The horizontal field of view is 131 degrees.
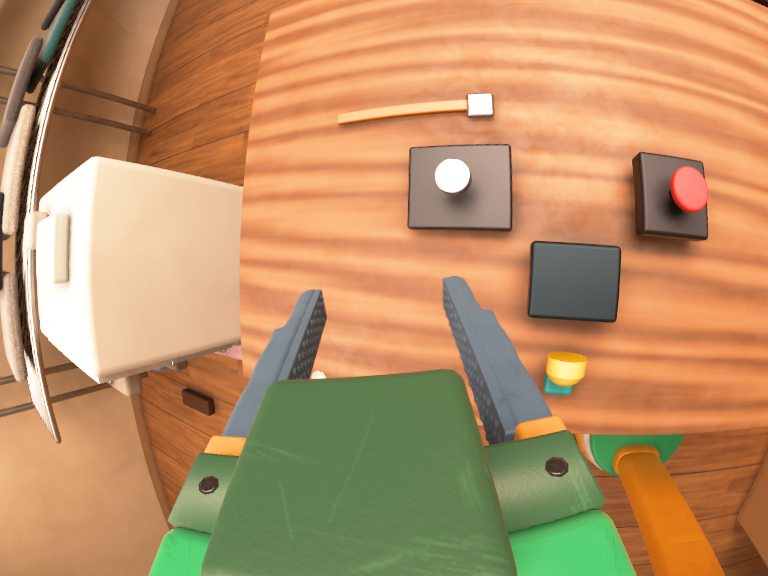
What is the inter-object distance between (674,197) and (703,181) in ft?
0.136

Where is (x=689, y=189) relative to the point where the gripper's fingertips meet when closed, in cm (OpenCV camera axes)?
(29.4, -10.0, 5.0)

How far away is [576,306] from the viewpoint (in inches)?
11.94

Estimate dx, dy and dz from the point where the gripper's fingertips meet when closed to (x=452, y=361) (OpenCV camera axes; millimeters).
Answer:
(84, 85, 231)

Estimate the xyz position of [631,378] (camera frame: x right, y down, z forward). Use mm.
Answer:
(297, 109, 318)

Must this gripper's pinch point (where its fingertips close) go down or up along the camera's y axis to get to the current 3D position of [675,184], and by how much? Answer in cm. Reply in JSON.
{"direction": "up", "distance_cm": 10.4}

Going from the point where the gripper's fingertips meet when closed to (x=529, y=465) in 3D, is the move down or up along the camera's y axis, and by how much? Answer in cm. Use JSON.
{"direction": "down", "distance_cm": 2.8}

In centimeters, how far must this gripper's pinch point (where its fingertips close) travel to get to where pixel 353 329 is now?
28.4

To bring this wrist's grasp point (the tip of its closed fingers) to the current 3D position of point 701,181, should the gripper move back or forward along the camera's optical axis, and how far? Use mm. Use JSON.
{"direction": "forward", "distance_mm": 43}

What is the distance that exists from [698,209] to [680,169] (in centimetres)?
4.2

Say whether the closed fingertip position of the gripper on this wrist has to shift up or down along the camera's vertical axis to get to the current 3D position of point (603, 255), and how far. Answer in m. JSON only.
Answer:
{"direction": "up", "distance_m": 0.038}

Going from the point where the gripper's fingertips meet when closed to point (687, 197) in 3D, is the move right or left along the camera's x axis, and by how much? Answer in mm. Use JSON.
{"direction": "right", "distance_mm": 290}

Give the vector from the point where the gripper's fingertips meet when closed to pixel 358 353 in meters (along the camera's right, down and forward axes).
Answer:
(-0.034, 0.083, 0.277)

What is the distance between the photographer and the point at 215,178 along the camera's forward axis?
5.021 ft

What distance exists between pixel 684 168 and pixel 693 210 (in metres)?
0.042

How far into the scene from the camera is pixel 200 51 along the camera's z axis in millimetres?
1589

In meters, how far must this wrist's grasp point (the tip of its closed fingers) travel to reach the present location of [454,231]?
0.246

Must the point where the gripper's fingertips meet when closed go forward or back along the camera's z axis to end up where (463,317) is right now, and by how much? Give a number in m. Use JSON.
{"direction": "back", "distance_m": 0.042}

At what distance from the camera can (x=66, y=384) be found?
1.434 m

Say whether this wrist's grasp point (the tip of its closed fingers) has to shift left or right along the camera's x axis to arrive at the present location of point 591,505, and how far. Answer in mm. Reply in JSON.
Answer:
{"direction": "right", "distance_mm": 36}
